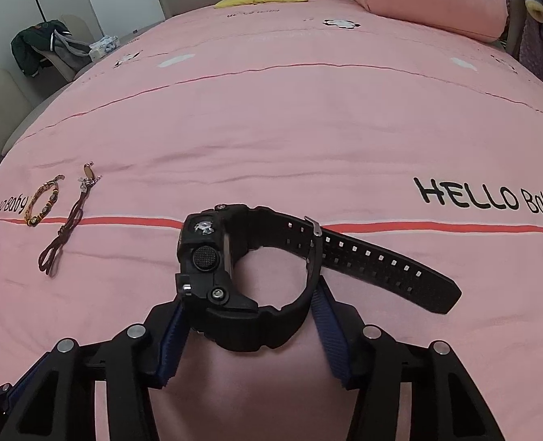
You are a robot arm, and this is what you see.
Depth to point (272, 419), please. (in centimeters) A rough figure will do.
8 cm
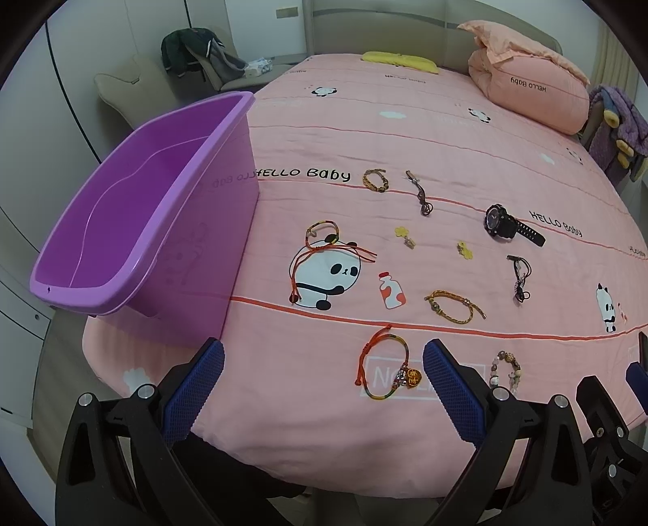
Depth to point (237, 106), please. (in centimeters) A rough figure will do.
25 cm
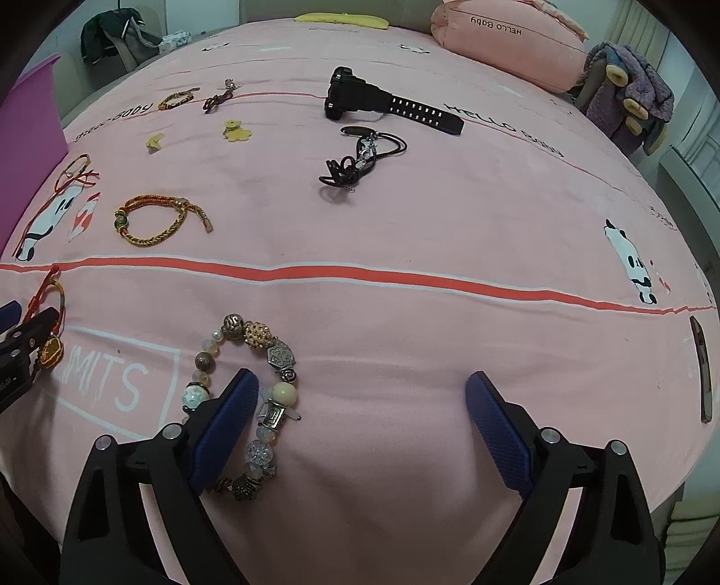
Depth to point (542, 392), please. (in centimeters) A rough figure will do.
11 cm
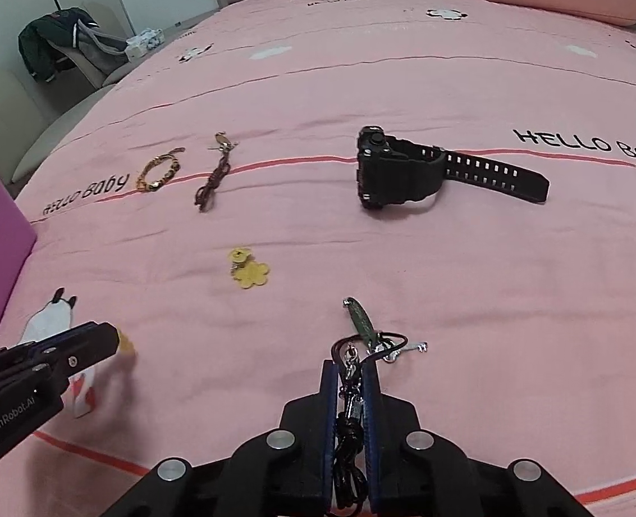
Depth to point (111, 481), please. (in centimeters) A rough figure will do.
14 cm
